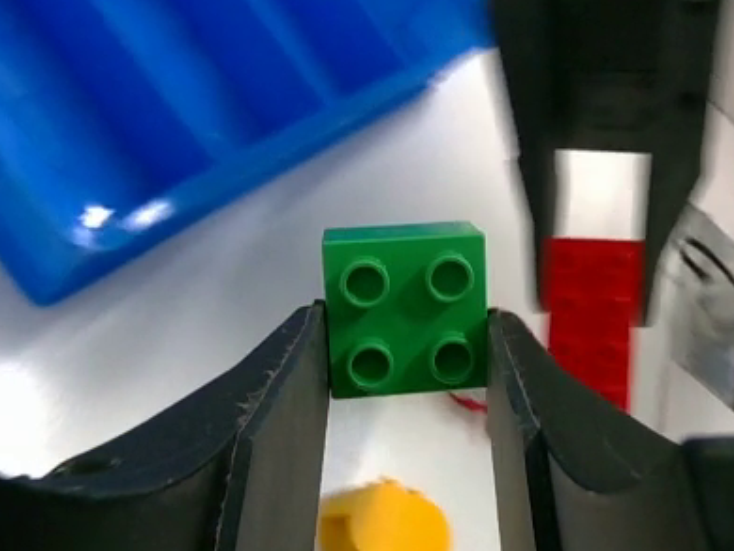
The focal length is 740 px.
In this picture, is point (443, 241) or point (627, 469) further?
point (443, 241)

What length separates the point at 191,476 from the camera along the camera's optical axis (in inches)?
2.76

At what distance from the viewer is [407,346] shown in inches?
5.54

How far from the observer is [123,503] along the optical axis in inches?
2.13

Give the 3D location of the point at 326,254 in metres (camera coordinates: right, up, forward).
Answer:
(-0.007, 0.004, 0.138)

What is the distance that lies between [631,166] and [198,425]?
67.3 centimetres

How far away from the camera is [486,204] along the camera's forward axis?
0.551 metres

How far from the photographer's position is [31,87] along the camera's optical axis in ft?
1.247

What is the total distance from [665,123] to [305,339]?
174mm

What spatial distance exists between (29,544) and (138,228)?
26.1cm

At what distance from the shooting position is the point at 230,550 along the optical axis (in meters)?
0.080

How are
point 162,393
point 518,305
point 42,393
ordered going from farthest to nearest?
point 518,305 > point 162,393 > point 42,393

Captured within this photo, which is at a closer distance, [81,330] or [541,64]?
[541,64]

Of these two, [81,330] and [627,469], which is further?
[81,330]

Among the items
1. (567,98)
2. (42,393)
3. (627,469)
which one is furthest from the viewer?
(42,393)

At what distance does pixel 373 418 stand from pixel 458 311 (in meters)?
0.299

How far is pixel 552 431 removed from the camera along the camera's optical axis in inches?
3.29

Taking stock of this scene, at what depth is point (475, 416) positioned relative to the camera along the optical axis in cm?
47.1

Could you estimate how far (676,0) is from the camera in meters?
0.219

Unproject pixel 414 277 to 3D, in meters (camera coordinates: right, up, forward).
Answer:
(0.009, 0.000, 0.136)

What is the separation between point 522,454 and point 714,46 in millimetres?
194

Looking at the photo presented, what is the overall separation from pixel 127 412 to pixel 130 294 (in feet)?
0.190

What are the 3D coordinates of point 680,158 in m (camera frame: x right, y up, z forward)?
(0.109, 0.041, 0.245)
